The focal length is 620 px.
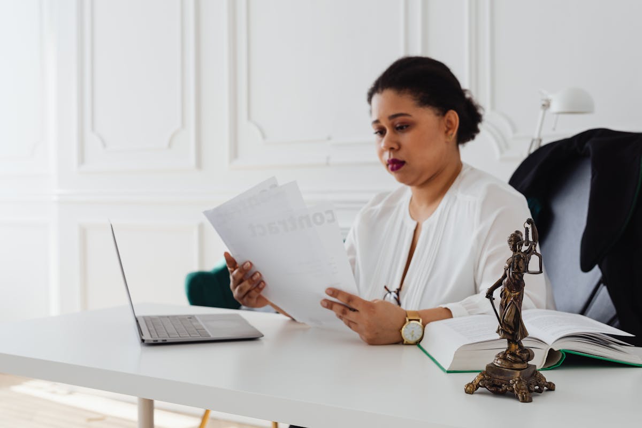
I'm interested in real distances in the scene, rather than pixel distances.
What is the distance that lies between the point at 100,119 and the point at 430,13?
192cm

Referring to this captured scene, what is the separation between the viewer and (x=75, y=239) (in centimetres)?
350

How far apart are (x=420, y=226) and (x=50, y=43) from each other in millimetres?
2913

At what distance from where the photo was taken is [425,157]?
1546 mm

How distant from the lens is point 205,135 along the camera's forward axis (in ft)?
10.2

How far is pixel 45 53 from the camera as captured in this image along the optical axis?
12.0 feet

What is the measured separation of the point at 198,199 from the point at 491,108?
4.80ft

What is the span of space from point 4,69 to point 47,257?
3.95 ft

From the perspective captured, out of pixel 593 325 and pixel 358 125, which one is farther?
pixel 358 125

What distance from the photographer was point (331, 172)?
2.81 metres

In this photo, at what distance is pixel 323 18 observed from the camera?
2.84 m

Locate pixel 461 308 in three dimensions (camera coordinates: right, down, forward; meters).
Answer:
(0.28, 0.19, 1.22)

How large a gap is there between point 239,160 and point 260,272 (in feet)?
5.89

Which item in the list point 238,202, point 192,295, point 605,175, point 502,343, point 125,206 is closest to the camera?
point 502,343

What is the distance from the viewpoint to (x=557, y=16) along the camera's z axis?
2.33 meters

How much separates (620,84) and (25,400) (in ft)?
10.3

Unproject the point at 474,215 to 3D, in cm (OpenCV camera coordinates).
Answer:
(35, 0, 142)

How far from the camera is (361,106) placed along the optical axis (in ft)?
9.02

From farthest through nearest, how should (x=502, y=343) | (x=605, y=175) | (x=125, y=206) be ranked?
1. (x=125, y=206)
2. (x=605, y=175)
3. (x=502, y=343)

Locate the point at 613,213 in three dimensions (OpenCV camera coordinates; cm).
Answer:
(68, 0, 145)

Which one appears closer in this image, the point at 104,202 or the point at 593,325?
the point at 593,325

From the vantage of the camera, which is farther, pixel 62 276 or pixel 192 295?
pixel 62 276

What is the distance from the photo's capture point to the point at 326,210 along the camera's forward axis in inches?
41.3
